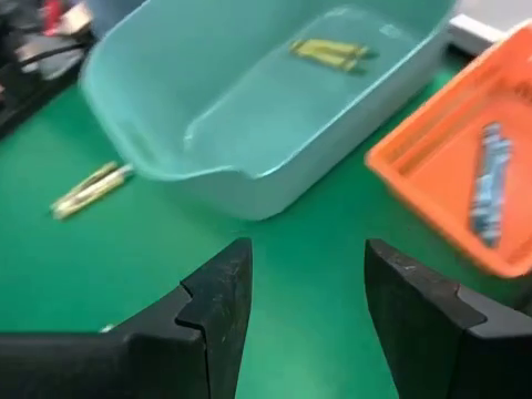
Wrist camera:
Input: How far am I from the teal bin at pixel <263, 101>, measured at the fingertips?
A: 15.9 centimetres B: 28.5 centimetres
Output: B
